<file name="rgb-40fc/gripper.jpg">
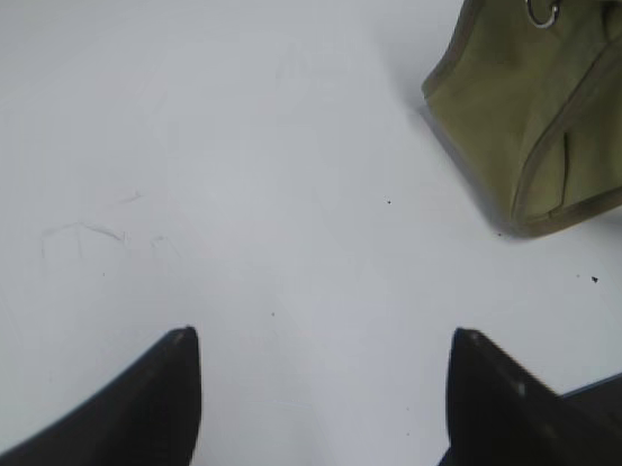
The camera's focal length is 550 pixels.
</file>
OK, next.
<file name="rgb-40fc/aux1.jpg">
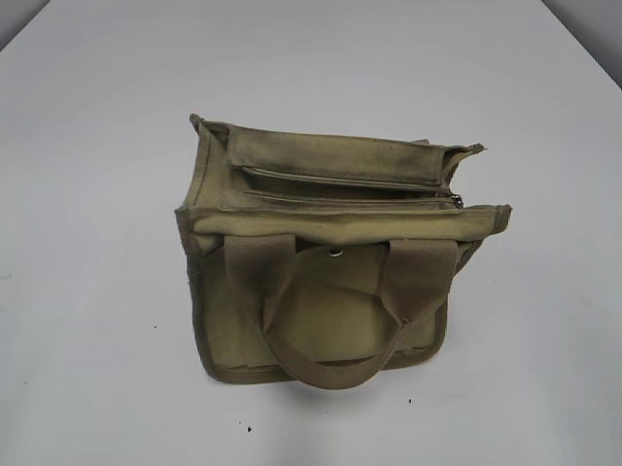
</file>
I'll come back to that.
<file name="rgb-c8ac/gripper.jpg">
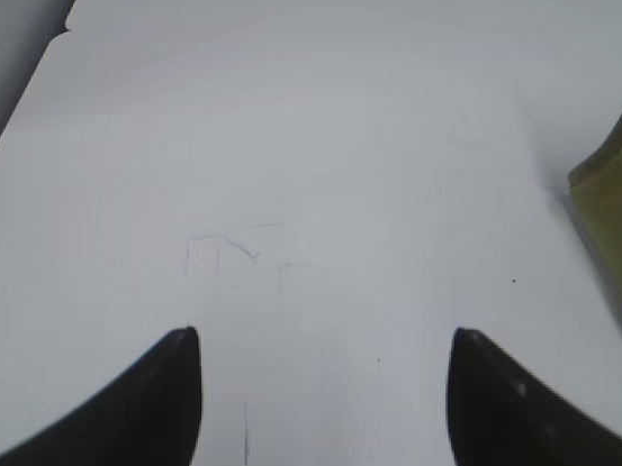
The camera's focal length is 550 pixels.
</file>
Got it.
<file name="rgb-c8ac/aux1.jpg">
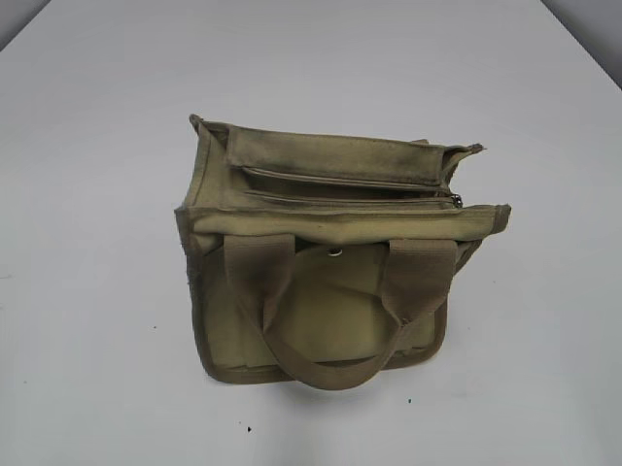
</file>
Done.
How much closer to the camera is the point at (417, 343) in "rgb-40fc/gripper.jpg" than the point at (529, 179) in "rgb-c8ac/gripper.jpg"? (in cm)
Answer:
12.4
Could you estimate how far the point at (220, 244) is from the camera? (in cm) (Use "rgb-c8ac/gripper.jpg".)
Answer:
43.7
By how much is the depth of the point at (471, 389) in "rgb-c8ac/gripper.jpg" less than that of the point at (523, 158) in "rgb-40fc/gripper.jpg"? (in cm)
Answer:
24.7
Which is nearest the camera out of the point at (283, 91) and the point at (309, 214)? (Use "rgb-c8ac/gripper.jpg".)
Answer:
point at (309, 214)
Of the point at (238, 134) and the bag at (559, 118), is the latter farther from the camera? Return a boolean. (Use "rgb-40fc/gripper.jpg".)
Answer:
False
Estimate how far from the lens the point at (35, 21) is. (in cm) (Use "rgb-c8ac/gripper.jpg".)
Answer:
60.9
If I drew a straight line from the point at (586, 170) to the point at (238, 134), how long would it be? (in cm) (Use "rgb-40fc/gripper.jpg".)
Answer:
25.5
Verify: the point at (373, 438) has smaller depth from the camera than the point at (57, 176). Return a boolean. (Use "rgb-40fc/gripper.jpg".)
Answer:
True
